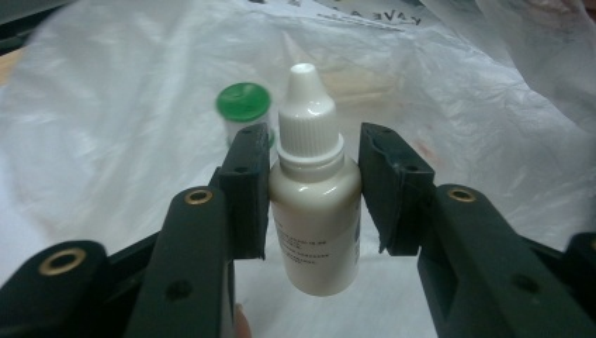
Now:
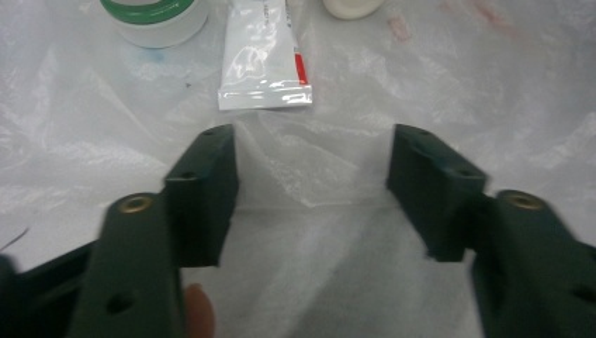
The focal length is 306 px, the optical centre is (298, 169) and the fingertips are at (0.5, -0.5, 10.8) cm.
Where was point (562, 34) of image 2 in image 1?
[464, 164]
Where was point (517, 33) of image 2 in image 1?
[440, 161]
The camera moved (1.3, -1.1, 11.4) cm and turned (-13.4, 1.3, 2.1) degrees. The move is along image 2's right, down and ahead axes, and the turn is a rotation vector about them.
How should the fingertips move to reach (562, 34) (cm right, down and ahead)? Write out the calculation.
Match in image 1: (464, 164)
Lens distortion: small
With the camera's turn undone = (464, 164) rotated by (13.4, -1.3, -2.1) degrees = (459, 85)
Parallax in x = 459 − 562 = -103 px
Pixels from centre = 459 − 298 = 161 px
Depth = (focal length × move right − pixels from centre × move ahead) / parallax = (306 × 1.3 − 161 × 11.4) / (-103) = (397.8 − 1835.4) / (-103) = -1437.6 / (-103) = 14.0 cm
Right of the camera = (x − centre x) × depth / focal length = (562 − 298) × 14.0 / 306 = 12.1 cm
Down from the camera = (y − centre y) × depth / focal length = (34 − 169) × 14.0 / 306 = -6.2 cm
Offset = (right, down, depth) − fingertips = (12.1, -6.2, 14.0) − (0.5, -0.5, 10.8) = (11.6, -5.7, 3.2) cm
Would closing now pinch that exact spot? no
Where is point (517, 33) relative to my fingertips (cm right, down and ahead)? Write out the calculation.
Match in image 1: (440, 161)
Lens distortion: small
With the camera's turn undone = (440, 161) rotated by (13.4, -1.3, -2.1) degrees = (435, 83)
Parallax in x = 435 − 517 = -82 px
Pixels from centre = 435 − 298 = 137 px
Depth = (focal length × move right − pixels from centre × move ahead) / parallax = (306 × 1.3 − 137 × 11.4) / (-82) = (397.8 − 1561.8) / (-82) = -1164 / (-82) = 14.2 cm
Right of the camera = (x − centre x) × depth / focal length = (517 − 298) × 14.2 / 306 = 10.2 cm
Down from the camera = (y − centre y) × depth / focal length = (33 − 169) × 14.2 / 306 = -6.3 cm
Offset = (right, down, depth) − fingertips = (10.2, -6.3, 14.2) − (0.5, -0.5, 10.8) = (9.7, -5.8, 3.4) cm
Would closing now pinch that exact spot? no
